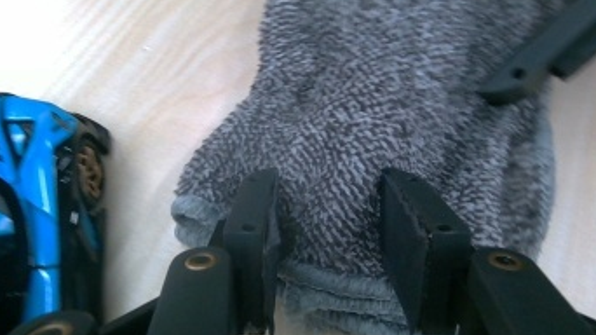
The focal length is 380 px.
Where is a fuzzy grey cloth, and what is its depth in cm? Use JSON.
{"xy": [394, 98], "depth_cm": 10.5}
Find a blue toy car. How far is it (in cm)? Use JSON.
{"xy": [2, 184], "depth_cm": 10.7}
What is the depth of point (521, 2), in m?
0.135
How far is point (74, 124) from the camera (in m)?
0.122
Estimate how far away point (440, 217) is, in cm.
7.3
